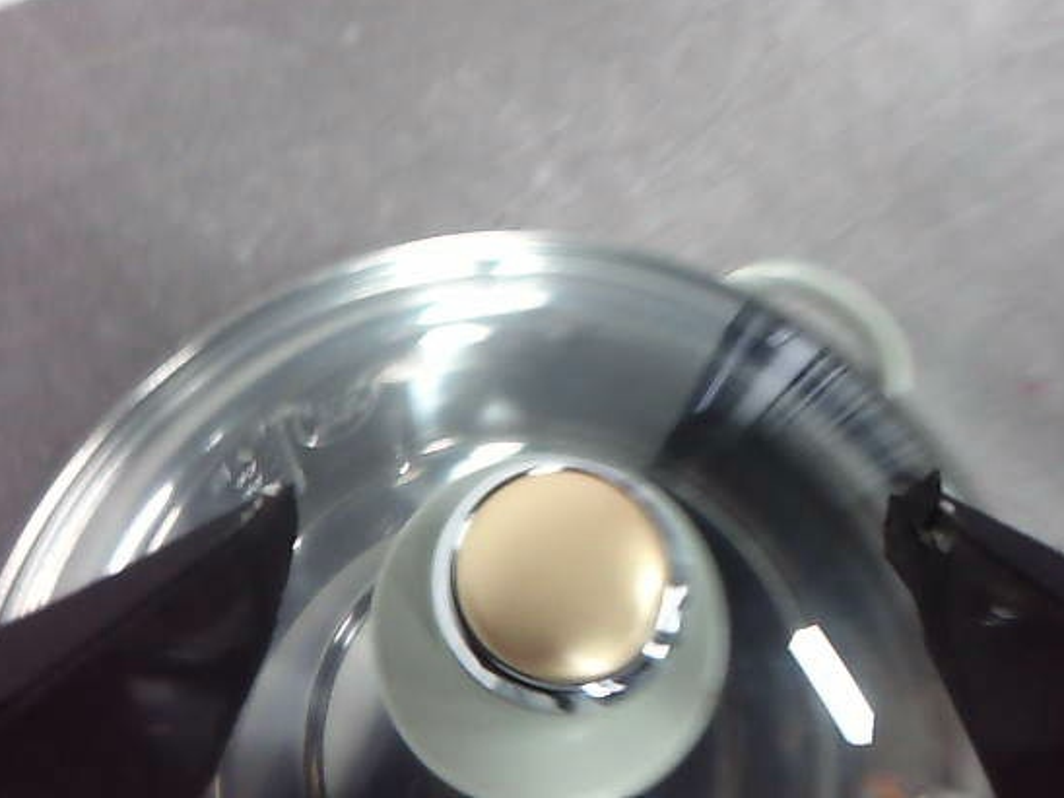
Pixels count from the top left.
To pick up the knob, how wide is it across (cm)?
About 3.9 centimetres.
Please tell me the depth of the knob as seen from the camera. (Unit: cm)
About 16.0 centimetres.
